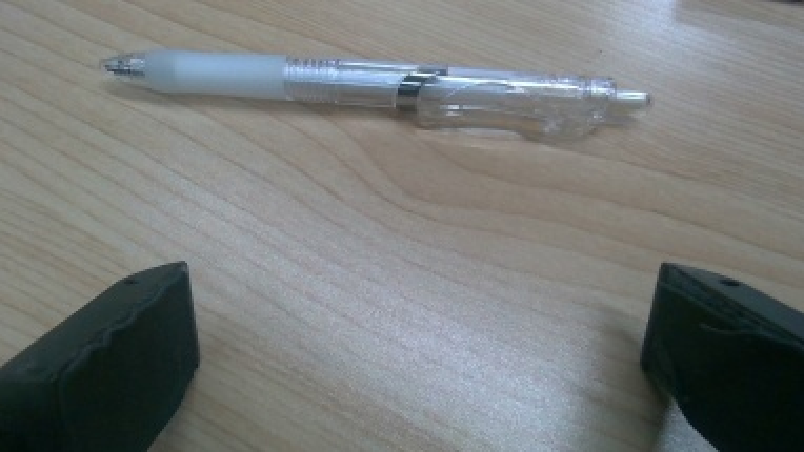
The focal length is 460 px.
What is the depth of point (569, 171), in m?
0.119
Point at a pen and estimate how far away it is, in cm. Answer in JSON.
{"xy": [550, 108], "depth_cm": 12.0}
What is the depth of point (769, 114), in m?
0.127
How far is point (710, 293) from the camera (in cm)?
7.1
